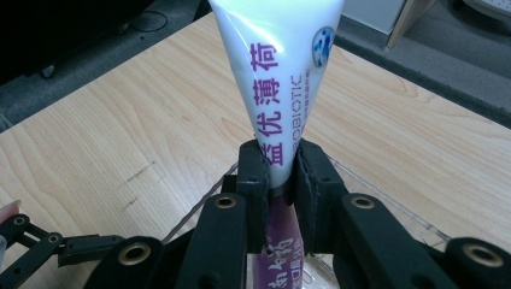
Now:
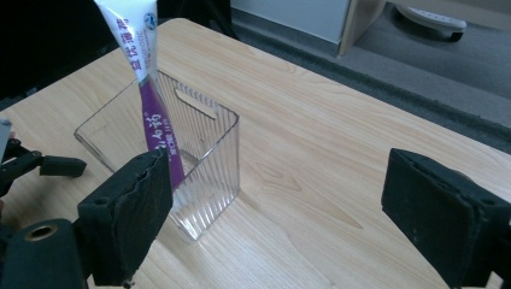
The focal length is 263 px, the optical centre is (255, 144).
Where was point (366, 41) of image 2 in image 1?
[419, 32]
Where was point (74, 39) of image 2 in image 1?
[93, 13]
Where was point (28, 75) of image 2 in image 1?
[44, 51]
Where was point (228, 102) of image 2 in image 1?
[327, 140]
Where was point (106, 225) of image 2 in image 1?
on the gripper
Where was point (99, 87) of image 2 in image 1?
[139, 100]
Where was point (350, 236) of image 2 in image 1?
out of view
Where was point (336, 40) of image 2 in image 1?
[388, 30]
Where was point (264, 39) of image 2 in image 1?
hidden
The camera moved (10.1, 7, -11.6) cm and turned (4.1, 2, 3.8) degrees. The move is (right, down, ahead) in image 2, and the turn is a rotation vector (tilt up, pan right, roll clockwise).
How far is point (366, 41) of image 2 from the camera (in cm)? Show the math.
Match in image 1: (419, 32)
Lens distortion: small
Without the rotation = (419, 32) rotated by (-4.1, -2, -3.8) degrees = (395, 46)
Shift in x = 395 - 366 = 29 px
Pixels from centre = 395 - 255 = 140 px
Depth = (focal length × move right - pixels from centre × move ahead) / shift = (263 × 10.1 - 140 × (-11.6)) / 29 = (2656.3 - (-1624)) / 29 = 4280.3 / 29 = 147.6 cm
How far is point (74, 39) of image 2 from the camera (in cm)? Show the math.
Match in image 1: (93, 13)
Lens distortion: small
Without the rotation = (93, 13) rotated by (-4.1, -2, -3.8) degrees = (78, 44)
Shift in y = 44 - 39 = 5 px, too small to triangulate
Estimated depth ≈ 130.9 cm
